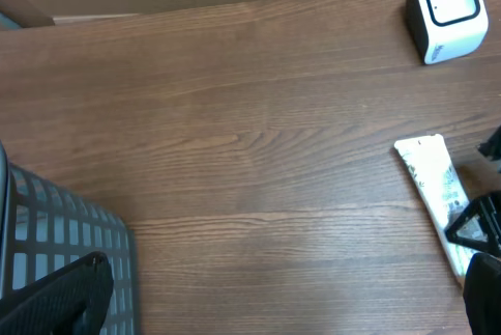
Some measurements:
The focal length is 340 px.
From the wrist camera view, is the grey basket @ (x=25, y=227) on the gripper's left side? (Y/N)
Y.

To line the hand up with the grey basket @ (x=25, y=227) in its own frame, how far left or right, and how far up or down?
Shift 20.9cm to the left and 10.1cm down.

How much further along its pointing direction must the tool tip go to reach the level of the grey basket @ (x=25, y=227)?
About 14.4cm along the axis.

